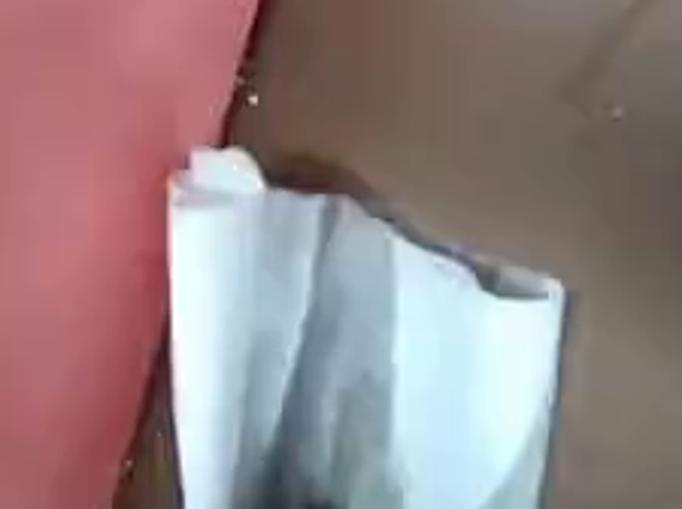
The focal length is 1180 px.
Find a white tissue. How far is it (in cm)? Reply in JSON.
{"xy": [365, 374], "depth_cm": 15.7}
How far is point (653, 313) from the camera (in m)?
0.136
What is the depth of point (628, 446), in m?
0.140
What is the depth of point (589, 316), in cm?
14.1
